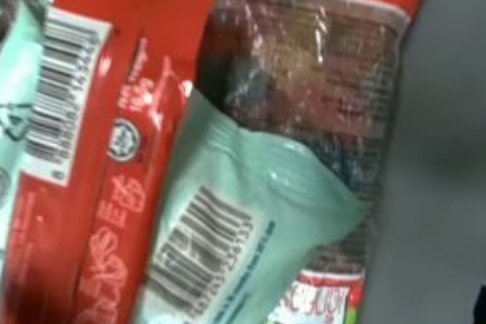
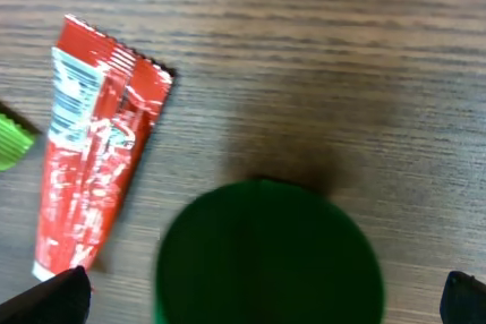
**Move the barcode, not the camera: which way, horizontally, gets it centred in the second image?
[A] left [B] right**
B

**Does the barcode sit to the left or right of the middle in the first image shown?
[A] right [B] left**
B

